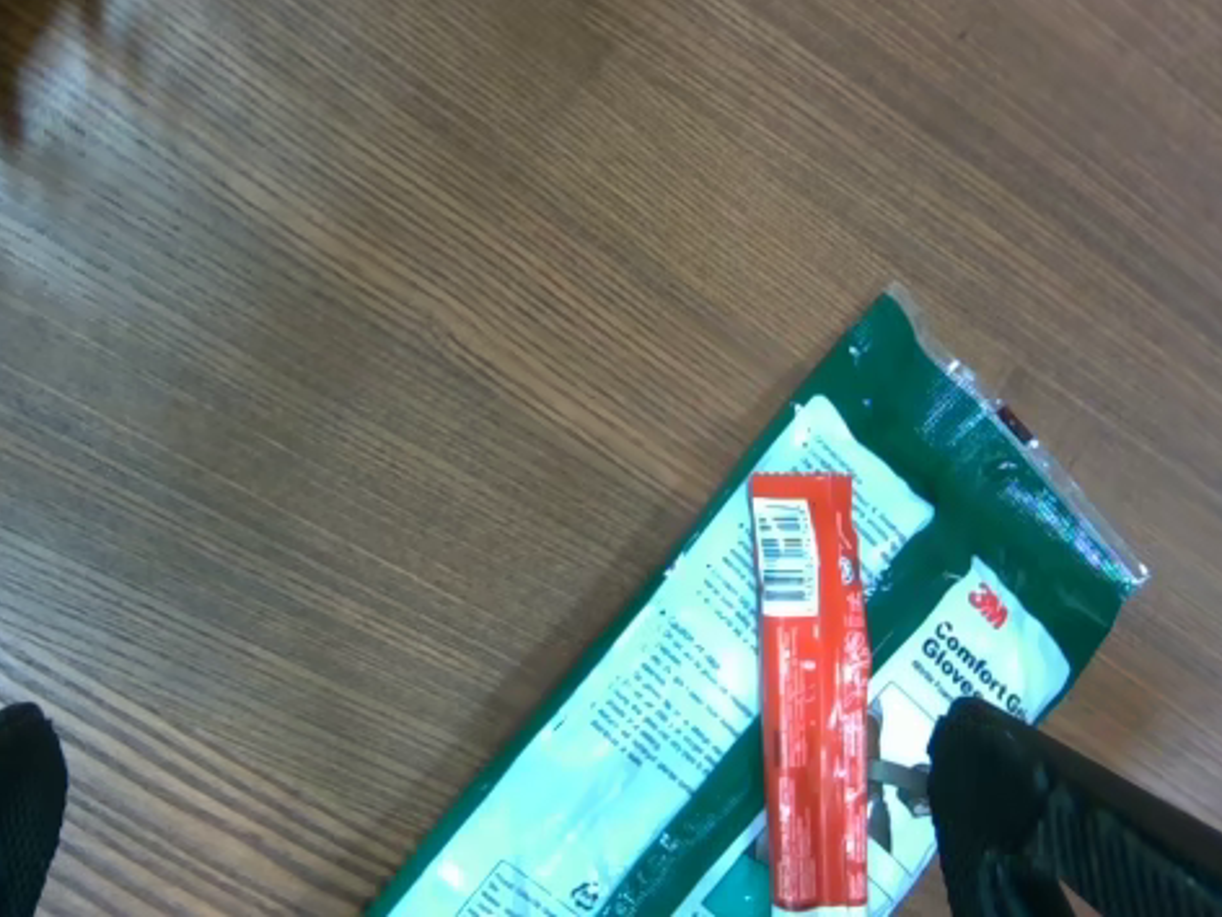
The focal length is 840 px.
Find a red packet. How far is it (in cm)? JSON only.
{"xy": [814, 630], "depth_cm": 22.8}
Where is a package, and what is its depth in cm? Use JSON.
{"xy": [607, 822], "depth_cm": 23.2}
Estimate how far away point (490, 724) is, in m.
0.236
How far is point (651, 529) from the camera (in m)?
0.244
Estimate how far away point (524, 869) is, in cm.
22.6
